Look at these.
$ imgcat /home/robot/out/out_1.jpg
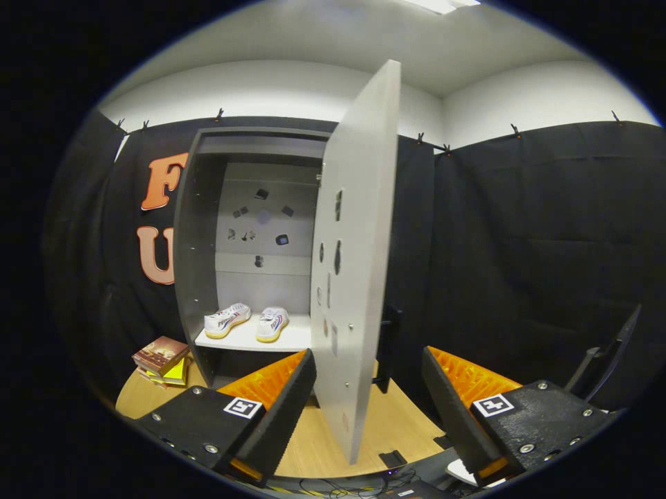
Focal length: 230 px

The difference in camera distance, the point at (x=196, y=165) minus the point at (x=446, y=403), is 38.0 centimeters.
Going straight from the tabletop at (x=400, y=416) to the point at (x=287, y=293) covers 61.9 centimeters.
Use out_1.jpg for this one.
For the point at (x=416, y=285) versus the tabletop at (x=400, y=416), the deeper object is the point at (x=416, y=285).
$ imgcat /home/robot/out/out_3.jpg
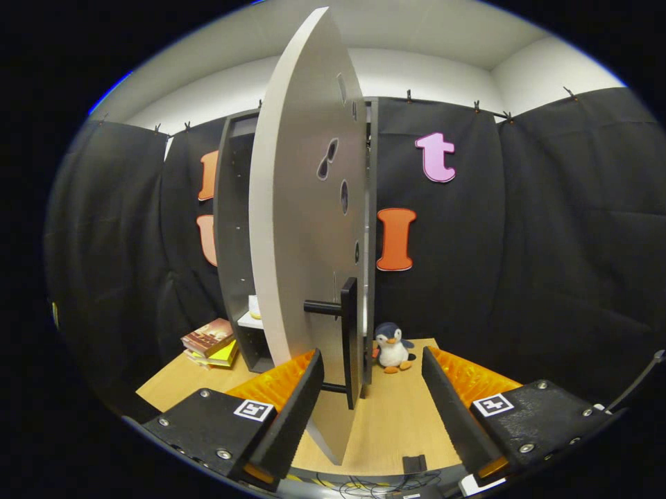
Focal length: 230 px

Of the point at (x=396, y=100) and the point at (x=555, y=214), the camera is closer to the point at (x=555, y=214).
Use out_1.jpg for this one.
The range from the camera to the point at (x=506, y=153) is 72.2 centimeters.
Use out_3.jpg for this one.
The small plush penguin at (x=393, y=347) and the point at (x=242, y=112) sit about 93.4 centimeters from each other.
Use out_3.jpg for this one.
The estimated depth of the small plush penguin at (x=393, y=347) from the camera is 69.9 centimeters.
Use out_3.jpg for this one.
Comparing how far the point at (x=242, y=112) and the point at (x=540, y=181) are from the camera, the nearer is the point at (x=242, y=112).
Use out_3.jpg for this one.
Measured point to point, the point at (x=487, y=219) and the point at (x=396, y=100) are 80.0 centimeters apart.
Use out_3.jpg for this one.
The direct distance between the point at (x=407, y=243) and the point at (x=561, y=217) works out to 69.9 centimeters.
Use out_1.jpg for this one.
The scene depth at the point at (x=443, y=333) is 102.8 centimeters.
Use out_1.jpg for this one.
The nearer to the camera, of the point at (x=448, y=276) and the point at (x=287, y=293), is the point at (x=287, y=293).
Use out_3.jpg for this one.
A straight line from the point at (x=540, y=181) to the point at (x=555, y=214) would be 18.5 centimeters long.
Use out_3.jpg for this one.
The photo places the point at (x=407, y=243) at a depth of 95.9 centimeters.
